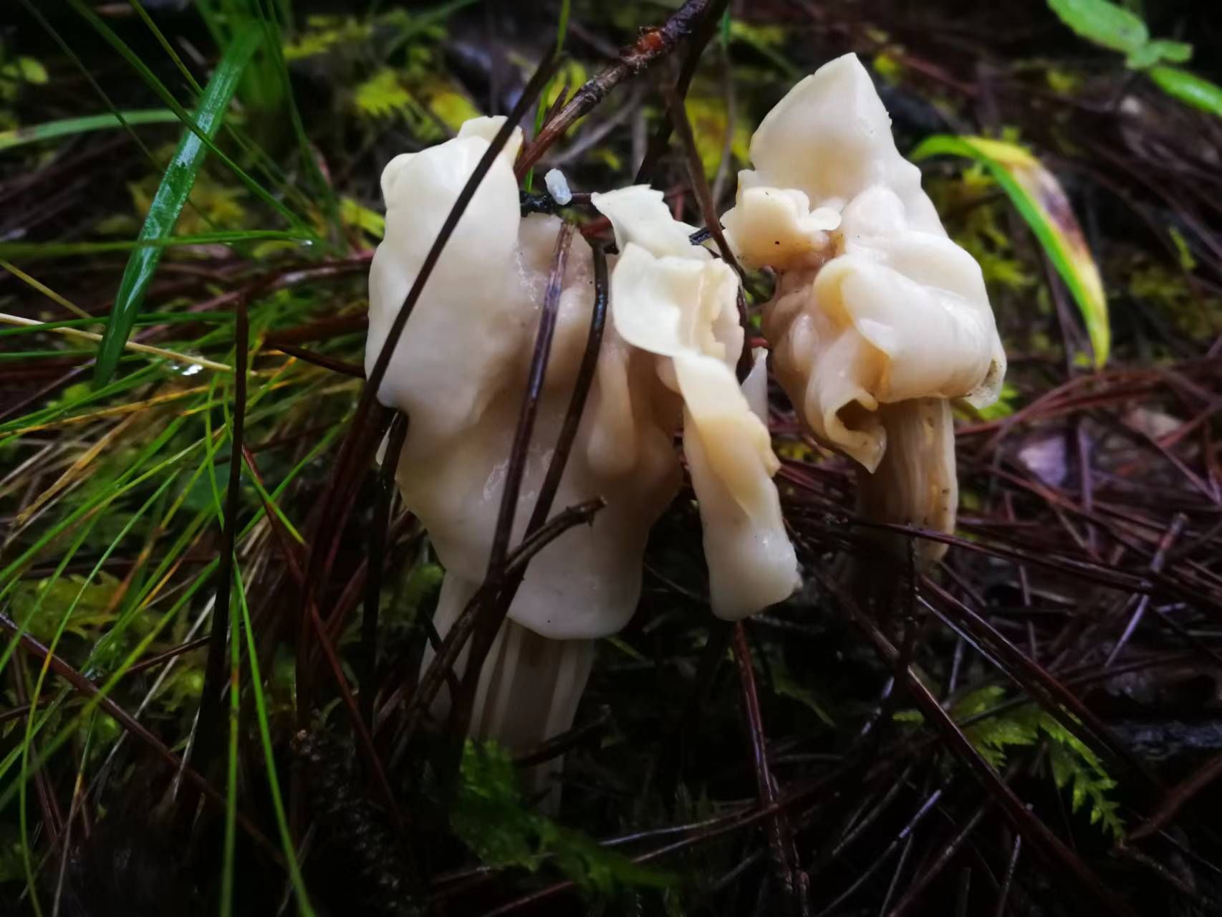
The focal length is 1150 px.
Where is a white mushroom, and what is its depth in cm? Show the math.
Pixel: (483, 417)
Edges: (453, 138), (571, 721)
Size in the image = √((571 − 453)² + (721 − 138)²) = 595 px
Actual size ≈ 6.5 cm
Distance from the camera = focal length × actual size / size in the image = 1150 × 6.5 / 595 = 12.6 cm
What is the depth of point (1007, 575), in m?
0.18
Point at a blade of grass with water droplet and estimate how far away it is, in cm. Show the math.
Pixel: (172, 200)
Edges: (97, 380), (251, 29)
Size in the image = √((251 − 97)² + (380 − 29)²) = 383 px
Actual size ≈ 4.9 cm
Distance from the camera = focal length × actual size / size in the image = 1150 × 4.9 / 383 = 14.7 cm
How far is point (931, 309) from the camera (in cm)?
12.9
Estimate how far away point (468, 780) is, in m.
0.13
